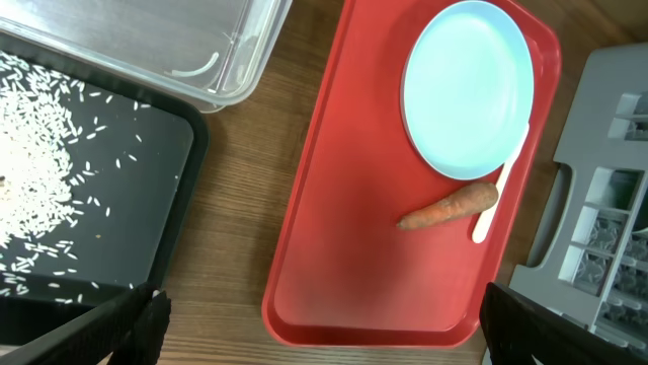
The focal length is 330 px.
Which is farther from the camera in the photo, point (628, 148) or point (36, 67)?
point (628, 148)

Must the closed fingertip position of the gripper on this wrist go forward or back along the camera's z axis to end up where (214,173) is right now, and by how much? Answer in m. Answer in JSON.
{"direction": "forward", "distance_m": 0.183}

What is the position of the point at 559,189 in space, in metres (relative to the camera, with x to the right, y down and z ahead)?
(0.322, 0.007, 0.446)

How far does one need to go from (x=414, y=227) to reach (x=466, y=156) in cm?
10.6

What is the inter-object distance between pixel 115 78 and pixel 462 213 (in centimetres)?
34.1

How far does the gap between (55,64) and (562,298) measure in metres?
0.56

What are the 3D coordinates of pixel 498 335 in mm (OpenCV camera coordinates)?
(46, 40, 86)

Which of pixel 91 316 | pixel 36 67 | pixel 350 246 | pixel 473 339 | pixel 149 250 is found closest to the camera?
pixel 91 316

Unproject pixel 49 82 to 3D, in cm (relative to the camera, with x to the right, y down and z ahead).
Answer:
(-18.9, -6.9, 22.3)

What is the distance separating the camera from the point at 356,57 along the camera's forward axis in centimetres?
30.9

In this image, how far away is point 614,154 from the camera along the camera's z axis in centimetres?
39.3

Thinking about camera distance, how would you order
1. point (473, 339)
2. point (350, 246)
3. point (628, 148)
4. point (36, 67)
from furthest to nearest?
point (473, 339) → point (628, 148) → point (350, 246) → point (36, 67)

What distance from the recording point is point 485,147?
38.3cm

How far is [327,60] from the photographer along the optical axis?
301mm

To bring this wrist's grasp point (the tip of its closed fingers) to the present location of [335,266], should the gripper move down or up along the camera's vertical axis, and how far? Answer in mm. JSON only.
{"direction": "down", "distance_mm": 51}

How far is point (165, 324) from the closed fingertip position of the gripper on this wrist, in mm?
46

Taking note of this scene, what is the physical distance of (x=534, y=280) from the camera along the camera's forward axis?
43.3 cm

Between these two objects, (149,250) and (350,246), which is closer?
(149,250)

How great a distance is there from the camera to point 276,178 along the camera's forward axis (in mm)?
301

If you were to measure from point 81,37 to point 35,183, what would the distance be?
10.7 centimetres

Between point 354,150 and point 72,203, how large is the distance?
0.775ft

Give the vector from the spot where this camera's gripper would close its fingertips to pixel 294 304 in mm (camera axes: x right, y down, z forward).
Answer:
(-29, 86, 231)

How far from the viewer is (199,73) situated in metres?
0.26

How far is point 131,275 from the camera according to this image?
10.30 inches

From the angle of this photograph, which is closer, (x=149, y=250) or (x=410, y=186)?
(x=149, y=250)

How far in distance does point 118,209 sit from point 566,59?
540mm

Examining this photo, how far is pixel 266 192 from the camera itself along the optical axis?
0.30m
